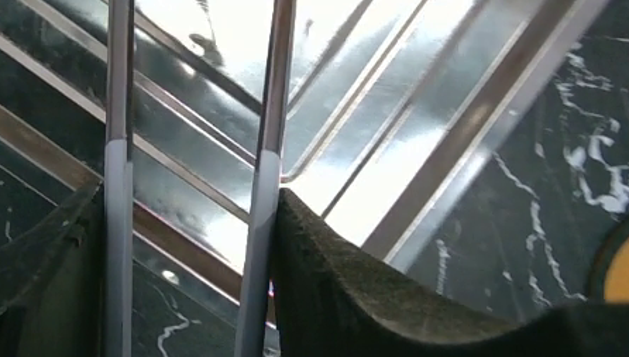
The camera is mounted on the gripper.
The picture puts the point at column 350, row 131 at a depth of 29.0 cm.
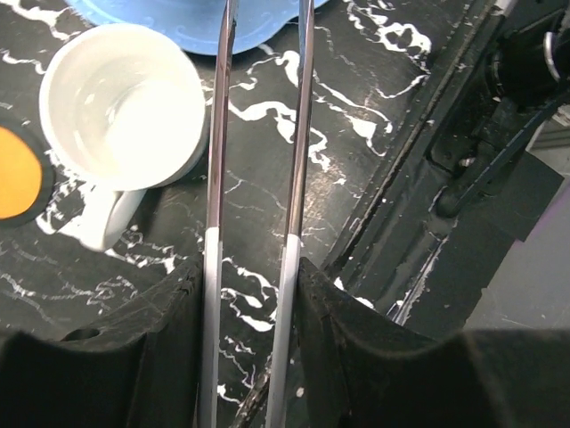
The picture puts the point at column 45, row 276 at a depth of 28.3 cm.
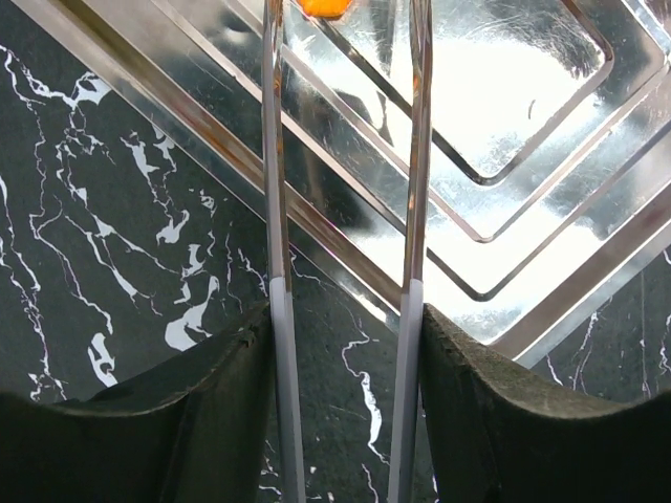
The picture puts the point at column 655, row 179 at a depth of 22.5 cm.
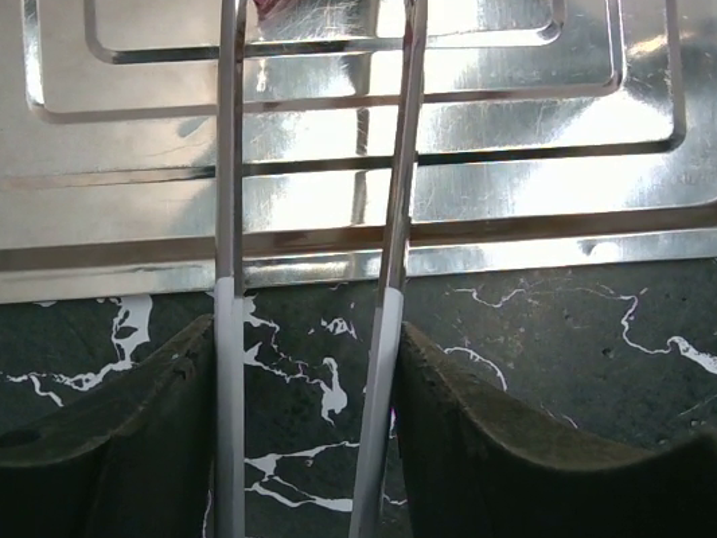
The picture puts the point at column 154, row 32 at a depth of 20.6 cm.
